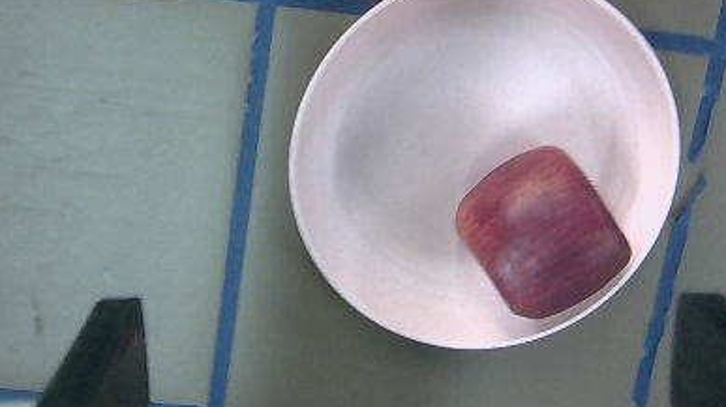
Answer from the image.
The fingertips would draw even with the bowl at (481, 66) after a forward move of 12.0 inches.
I need to move sideways to line up with the bowl at (481, 66), and the move is 2.1 inches to the right.
